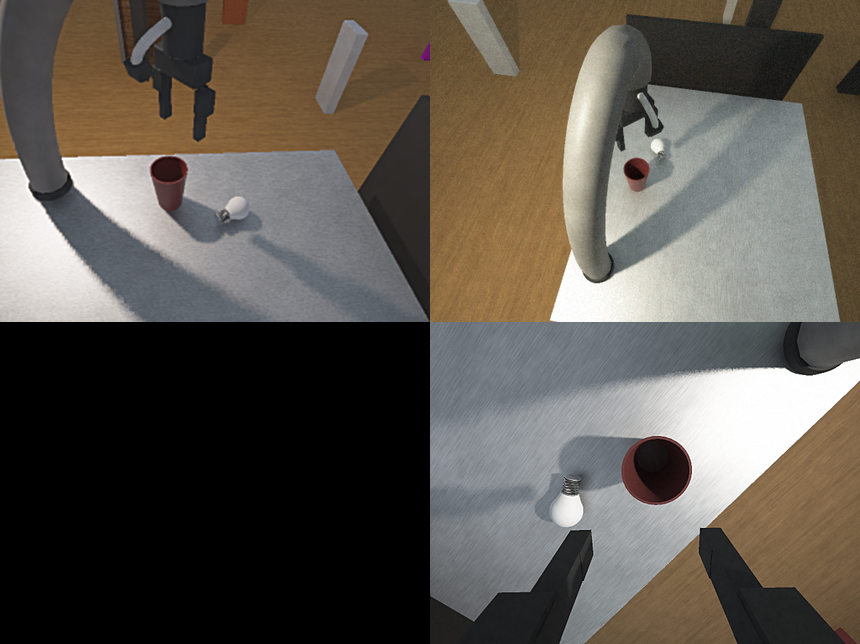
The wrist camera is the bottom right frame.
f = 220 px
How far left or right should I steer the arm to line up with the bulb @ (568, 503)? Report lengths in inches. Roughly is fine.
About 4 in to the left.
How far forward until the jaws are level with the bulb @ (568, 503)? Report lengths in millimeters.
Close to 175 mm.
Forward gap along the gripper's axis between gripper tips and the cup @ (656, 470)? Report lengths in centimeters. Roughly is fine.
21 cm from the fingertips.
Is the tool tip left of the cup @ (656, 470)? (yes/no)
yes
